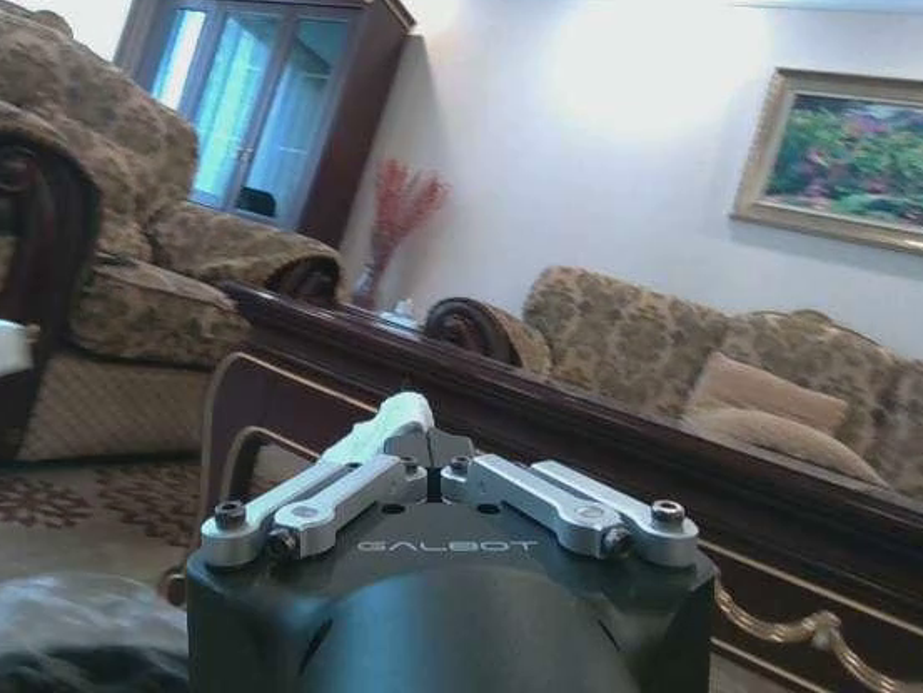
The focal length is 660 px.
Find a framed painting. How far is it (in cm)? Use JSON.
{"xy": [840, 166], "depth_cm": 256.4}
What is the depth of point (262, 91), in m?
3.434
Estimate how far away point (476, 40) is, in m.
3.396
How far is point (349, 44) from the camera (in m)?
3.239
